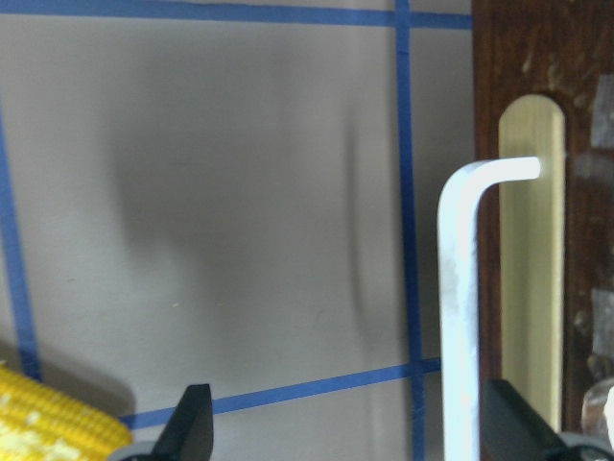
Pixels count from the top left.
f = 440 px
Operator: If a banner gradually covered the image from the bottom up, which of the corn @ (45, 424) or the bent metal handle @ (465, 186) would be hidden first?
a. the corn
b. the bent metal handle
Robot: a
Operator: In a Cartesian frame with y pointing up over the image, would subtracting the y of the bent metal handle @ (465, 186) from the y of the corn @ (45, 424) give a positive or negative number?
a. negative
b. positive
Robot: a
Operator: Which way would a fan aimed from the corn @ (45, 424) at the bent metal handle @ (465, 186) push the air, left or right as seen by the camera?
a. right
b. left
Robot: a
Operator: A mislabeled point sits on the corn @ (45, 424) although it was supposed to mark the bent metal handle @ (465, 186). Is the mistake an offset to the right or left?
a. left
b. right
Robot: a
